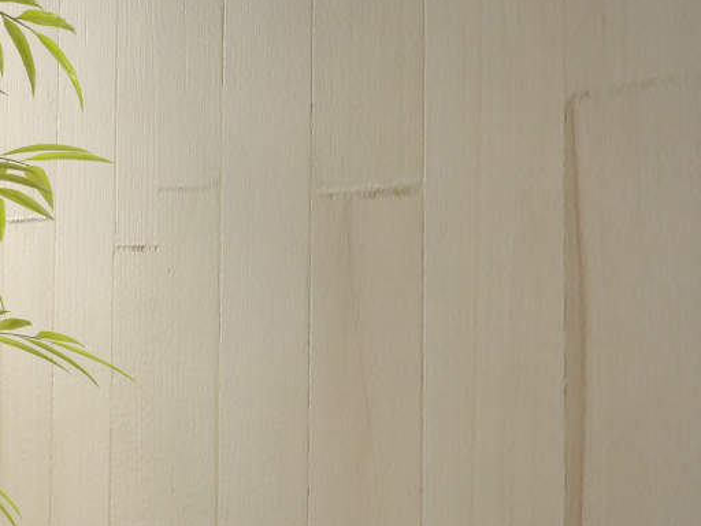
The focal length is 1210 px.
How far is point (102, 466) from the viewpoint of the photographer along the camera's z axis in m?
1.79

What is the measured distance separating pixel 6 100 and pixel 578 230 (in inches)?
48.0

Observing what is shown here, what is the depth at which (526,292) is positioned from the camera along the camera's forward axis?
3.98 feet

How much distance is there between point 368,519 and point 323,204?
36cm

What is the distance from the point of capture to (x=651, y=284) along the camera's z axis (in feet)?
3.64

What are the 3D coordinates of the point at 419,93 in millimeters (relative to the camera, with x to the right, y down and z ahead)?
(74, -183, 1321)

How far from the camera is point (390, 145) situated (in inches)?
53.2

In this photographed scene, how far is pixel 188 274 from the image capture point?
1633 mm

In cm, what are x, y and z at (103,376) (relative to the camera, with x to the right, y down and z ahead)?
(-37, 17, 179)

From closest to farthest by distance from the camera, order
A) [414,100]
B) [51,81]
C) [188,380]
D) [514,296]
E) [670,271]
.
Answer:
[670,271] < [514,296] < [414,100] < [188,380] < [51,81]

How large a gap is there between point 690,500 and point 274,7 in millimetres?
776

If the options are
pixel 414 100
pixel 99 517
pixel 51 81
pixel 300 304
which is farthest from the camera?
pixel 51 81

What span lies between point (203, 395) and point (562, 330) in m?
0.59

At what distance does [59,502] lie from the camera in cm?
188

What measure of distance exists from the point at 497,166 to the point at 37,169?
68 centimetres

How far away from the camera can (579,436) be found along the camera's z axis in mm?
1164

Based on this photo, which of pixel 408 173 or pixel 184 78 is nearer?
pixel 408 173

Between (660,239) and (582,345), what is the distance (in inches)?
5.0

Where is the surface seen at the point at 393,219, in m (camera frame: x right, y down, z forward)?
(0.05, -0.05, 1.35)

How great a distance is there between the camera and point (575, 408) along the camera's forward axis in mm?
1168

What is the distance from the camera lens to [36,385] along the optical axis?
6.38 ft

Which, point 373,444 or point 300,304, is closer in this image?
point 373,444

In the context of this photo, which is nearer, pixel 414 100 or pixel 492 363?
pixel 492 363
